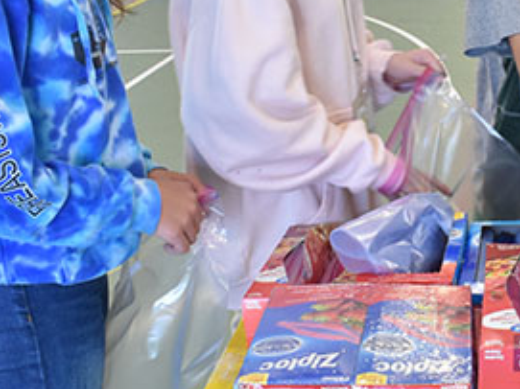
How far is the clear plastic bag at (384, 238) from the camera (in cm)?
148.5
